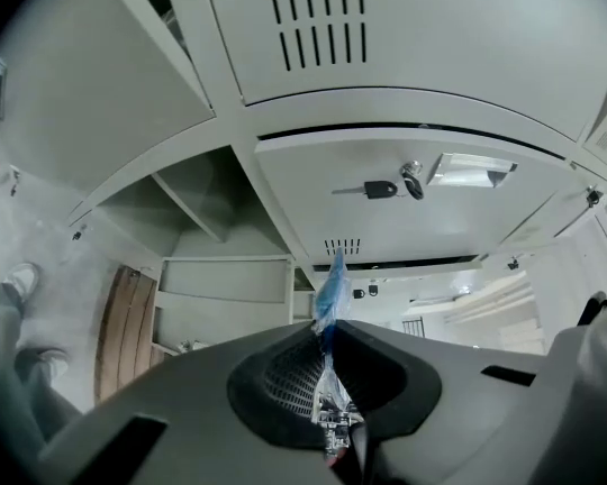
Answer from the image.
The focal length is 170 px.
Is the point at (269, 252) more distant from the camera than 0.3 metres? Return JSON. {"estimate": true}
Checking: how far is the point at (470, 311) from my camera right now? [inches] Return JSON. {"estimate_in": 137.9}
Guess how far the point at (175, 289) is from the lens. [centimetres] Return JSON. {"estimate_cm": 42.1}
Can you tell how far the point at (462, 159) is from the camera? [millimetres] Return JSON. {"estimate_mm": 109}
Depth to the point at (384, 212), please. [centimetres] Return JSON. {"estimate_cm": 19.7}
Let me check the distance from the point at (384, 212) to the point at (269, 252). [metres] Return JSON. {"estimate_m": 0.276}
